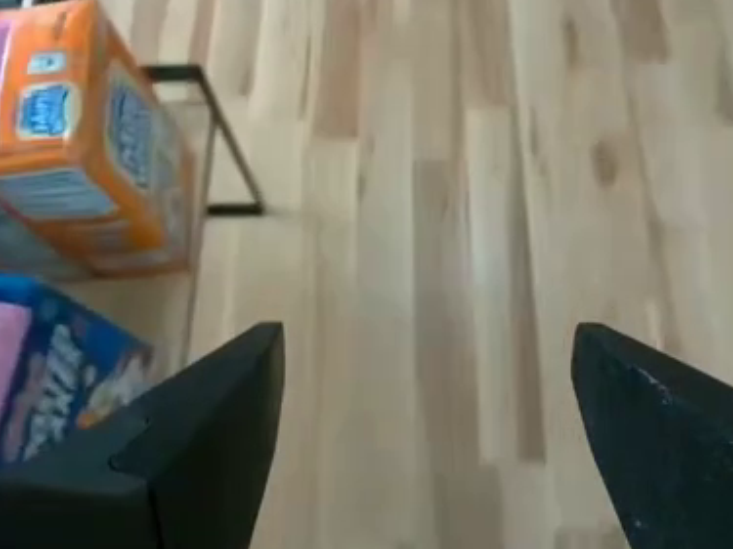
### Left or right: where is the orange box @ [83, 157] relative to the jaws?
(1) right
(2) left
2

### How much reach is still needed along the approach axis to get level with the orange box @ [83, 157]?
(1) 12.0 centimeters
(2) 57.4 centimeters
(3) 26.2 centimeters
1

